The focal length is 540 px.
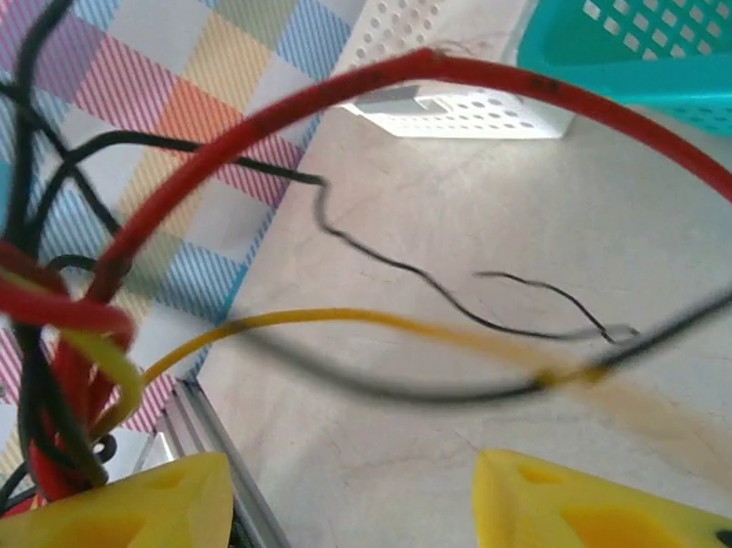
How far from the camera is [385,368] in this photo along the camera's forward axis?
404 millimetres

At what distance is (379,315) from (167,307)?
36.7 centimetres

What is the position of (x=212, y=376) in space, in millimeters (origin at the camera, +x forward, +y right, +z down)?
(632, -181, 121)

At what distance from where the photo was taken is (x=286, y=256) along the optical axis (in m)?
0.598

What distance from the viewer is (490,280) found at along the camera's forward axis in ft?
1.176

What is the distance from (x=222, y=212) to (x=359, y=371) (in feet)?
1.160

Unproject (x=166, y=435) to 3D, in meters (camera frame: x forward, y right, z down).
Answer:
(0.670, -0.253, 0.205)

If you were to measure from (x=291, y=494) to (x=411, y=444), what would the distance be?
0.444 feet

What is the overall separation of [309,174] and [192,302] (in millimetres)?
232

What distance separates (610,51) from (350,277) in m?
0.282

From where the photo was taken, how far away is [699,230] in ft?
0.878

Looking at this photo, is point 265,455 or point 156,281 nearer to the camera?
point 265,455

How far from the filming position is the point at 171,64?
61.6cm

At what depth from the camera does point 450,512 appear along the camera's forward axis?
31.5 cm

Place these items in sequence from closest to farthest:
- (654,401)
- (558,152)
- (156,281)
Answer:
(654,401) < (558,152) < (156,281)

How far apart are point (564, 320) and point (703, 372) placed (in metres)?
0.075

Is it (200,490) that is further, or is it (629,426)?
(629,426)

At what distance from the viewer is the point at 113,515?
70 millimetres

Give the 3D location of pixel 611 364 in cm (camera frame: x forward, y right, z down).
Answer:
(27.7, 12.3, 4.5)

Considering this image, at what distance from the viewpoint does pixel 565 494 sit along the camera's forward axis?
0.074m

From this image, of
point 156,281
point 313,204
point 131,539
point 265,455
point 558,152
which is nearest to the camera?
point 131,539

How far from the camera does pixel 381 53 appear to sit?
1.592 feet

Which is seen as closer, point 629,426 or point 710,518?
point 710,518
